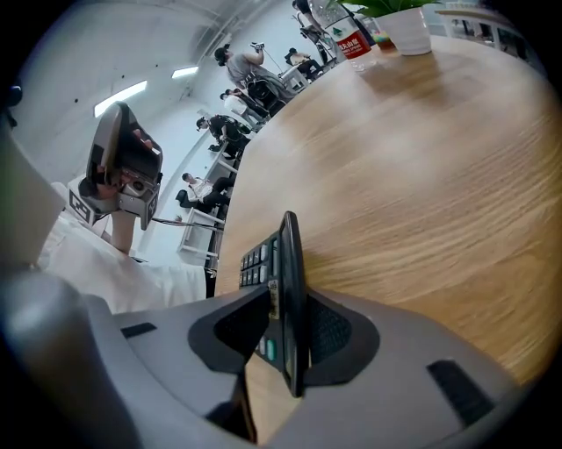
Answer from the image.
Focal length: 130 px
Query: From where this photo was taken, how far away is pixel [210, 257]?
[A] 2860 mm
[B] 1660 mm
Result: A
